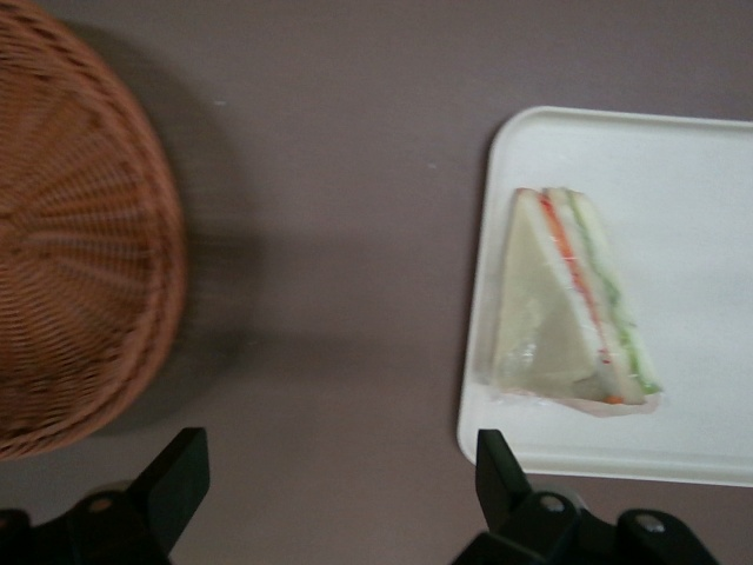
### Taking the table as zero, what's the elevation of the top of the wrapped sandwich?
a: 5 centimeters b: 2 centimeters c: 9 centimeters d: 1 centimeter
c

